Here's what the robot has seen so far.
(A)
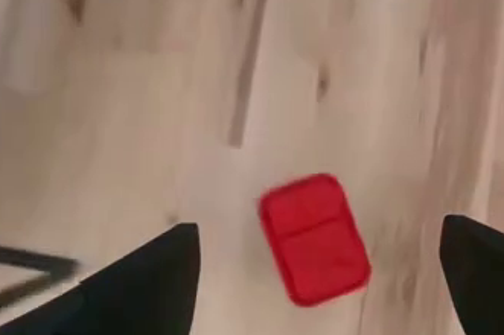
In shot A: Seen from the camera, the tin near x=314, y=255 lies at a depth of 263 mm.
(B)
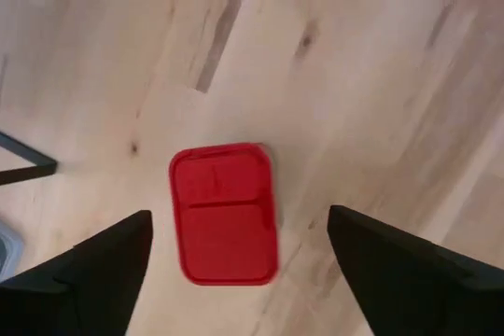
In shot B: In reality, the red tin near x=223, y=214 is 47 mm wide.
